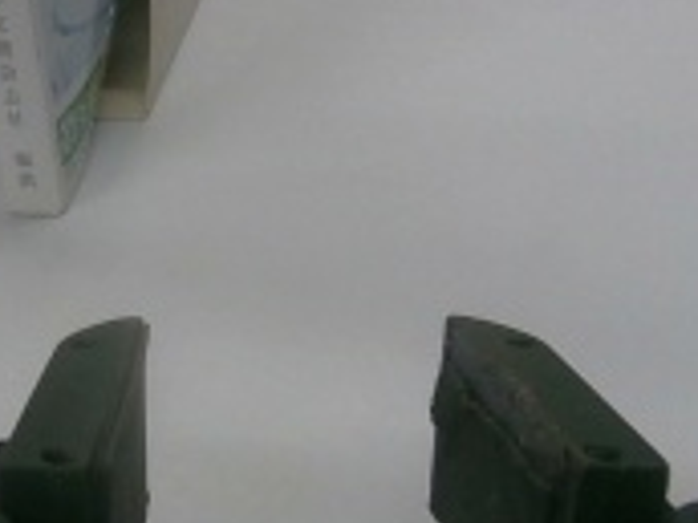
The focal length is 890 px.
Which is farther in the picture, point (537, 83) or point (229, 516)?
point (537, 83)

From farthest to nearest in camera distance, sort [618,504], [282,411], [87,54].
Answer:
[87,54] → [282,411] → [618,504]

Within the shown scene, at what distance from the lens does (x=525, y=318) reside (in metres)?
0.208

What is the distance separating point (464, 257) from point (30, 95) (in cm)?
11.7

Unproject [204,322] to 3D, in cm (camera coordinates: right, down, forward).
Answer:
(-3.4, 1.4, 20.7)

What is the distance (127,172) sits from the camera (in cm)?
26.1

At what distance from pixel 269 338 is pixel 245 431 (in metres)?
0.029

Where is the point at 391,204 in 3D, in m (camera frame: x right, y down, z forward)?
(0.010, -0.015, 0.244)

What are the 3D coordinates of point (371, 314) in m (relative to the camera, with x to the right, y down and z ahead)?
(0.005, 0.013, 0.209)

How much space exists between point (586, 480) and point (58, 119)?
7.64 inches

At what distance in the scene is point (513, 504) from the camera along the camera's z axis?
8.1 centimetres

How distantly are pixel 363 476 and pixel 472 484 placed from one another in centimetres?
8.4

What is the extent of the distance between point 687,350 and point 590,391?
125 millimetres

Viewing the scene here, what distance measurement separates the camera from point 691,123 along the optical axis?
0.899 ft

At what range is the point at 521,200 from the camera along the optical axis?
245 millimetres

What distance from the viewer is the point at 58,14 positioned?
226mm

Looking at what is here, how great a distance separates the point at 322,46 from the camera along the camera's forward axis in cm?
32.3

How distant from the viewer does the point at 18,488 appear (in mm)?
67

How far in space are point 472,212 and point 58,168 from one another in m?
0.111

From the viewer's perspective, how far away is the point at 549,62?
12.11 inches

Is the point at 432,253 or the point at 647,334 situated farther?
the point at 432,253

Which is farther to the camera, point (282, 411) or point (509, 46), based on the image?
point (509, 46)

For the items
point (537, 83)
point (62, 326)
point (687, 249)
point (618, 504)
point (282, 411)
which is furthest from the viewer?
point (537, 83)
